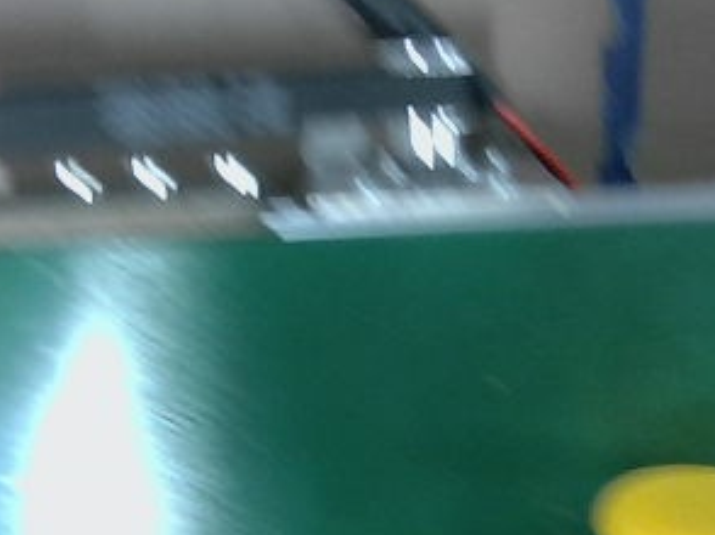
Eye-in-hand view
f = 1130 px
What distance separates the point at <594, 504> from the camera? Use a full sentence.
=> The camera sees the point at <594, 504> at a depth of 21.9 centimetres.
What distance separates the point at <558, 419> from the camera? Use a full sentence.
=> The camera sees the point at <558, 419> at a depth of 21.6 centimetres.
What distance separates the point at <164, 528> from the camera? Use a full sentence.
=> The camera sees the point at <164, 528> at a depth of 22.4 centimetres.
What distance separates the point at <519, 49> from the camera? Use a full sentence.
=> The camera sees the point at <519, 49> at a depth of 25.5 centimetres.
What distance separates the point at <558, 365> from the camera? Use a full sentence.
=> The camera sees the point at <558, 365> at a depth of 21.4 centimetres.
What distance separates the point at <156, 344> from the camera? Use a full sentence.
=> The camera sees the point at <156, 344> at a depth of 21.6 centimetres.
